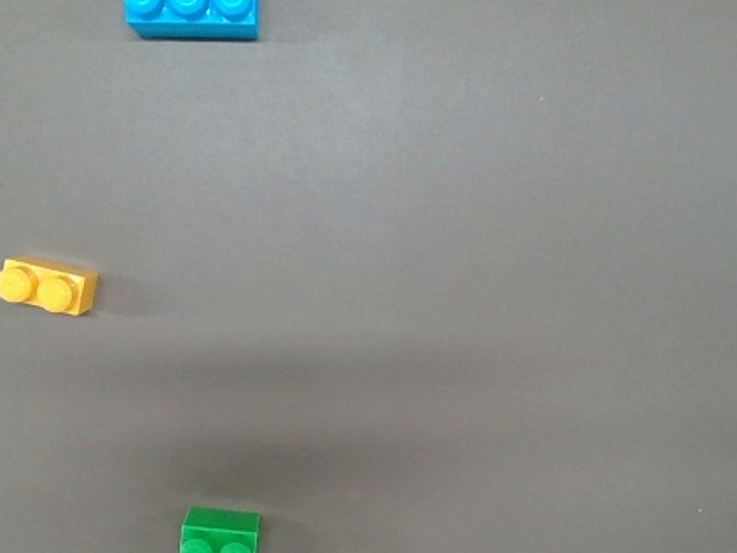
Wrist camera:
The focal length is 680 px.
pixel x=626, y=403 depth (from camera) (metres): 0.60
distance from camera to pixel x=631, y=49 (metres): 0.56
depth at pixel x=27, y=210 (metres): 0.52
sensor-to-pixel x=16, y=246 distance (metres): 0.53
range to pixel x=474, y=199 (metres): 0.56
